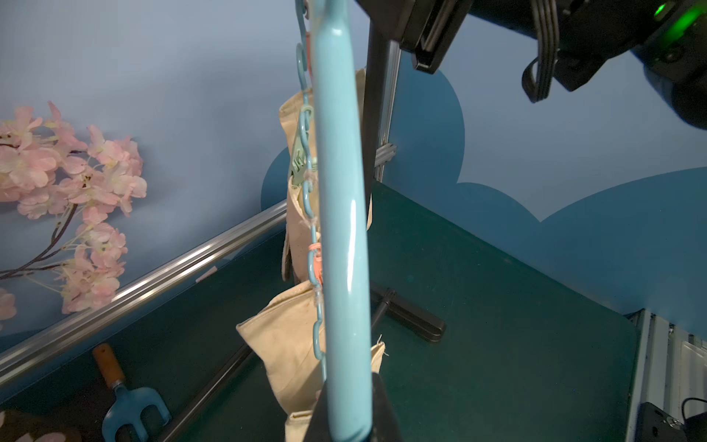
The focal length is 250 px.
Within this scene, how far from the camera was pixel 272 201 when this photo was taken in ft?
1.947

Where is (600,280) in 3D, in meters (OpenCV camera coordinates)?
(0.569, 0.084, 0.559)

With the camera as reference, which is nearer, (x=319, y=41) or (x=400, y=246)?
(x=319, y=41)

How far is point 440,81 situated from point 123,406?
822 mm

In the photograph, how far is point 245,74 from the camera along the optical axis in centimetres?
41.0

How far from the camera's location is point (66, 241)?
0.276 m

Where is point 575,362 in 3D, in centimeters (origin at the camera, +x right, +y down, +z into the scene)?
(41.2, 20.7, 44.8)

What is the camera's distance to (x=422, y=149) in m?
0.705

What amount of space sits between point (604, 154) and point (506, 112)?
187mm

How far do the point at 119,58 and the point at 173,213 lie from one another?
0.207 m

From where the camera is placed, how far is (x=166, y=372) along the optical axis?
40.1cm

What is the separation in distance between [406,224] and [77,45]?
0.610m

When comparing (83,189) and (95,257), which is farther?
(95,257)

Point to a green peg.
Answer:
[301,164]

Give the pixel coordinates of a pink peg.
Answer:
(315, 264)

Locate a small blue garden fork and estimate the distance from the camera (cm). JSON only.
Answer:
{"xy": [130, 402], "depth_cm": 35.5}

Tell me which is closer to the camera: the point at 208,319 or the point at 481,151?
the point at 208,319

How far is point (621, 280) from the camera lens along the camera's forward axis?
0.532 meters

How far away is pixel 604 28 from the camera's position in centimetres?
11.1

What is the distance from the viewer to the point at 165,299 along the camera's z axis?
18.67 inches
